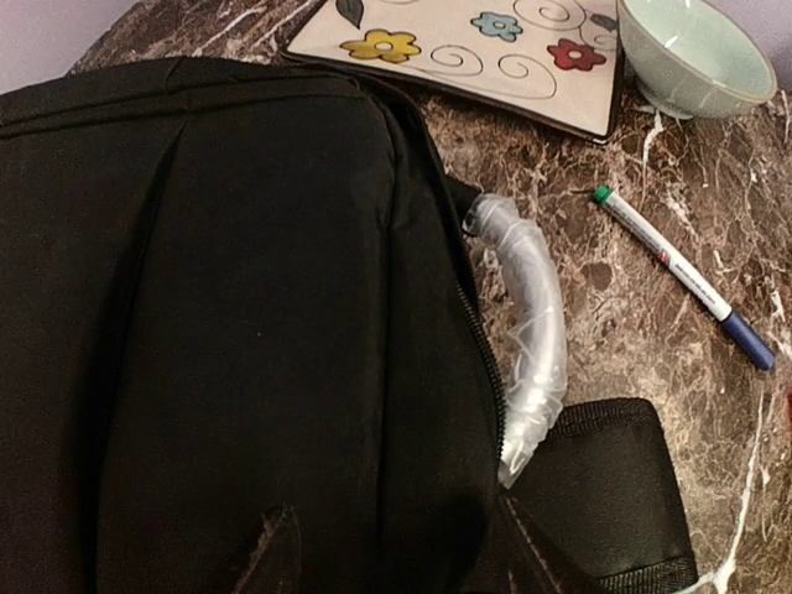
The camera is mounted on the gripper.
the floral notebook distance (gripper tips) - 10.7 inches
the pen distance (gripper tips) - 8.0 inches
